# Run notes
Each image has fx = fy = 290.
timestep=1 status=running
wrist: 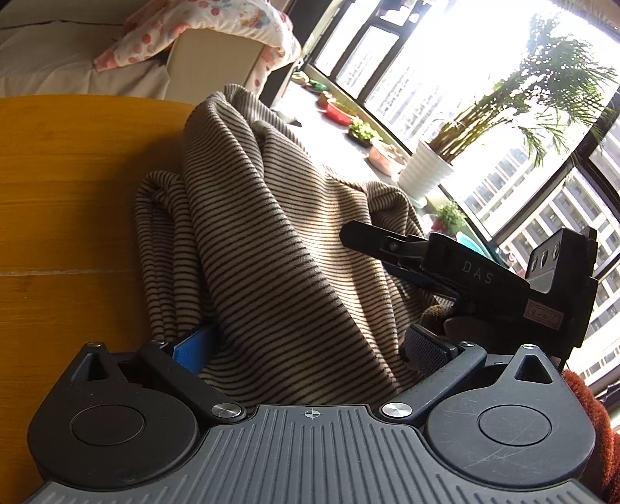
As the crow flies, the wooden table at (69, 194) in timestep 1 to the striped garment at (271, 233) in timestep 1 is 16.3 centimetres.
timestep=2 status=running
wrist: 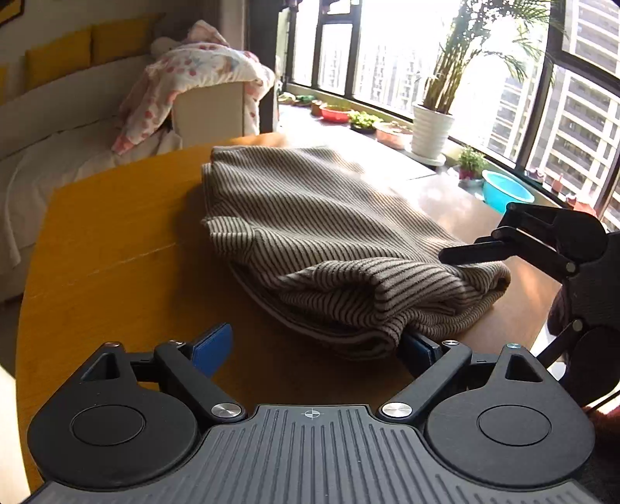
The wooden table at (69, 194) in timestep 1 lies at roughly 15.6 centimetres from the camera.
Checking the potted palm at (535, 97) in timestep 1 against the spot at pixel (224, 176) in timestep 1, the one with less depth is the spot at pixel (224, 176) in timestep 1.
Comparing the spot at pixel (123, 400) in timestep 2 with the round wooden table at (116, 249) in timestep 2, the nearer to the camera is the spot at pixel (123, 400) in timestep 2.
